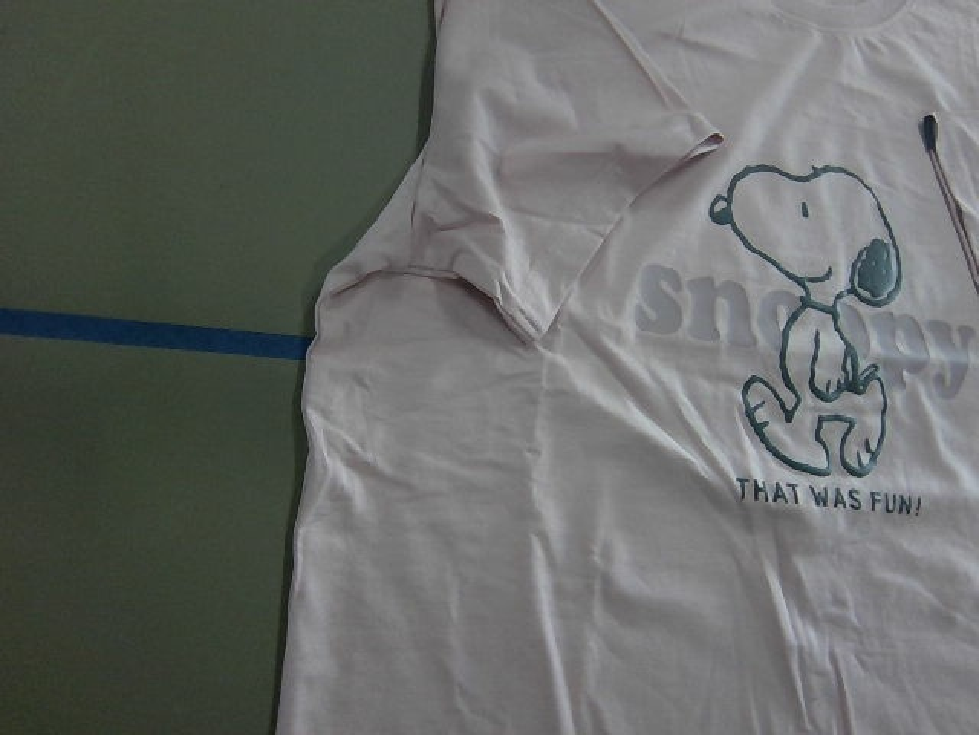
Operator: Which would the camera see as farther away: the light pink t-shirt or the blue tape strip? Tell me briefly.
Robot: the light pink t-shirt
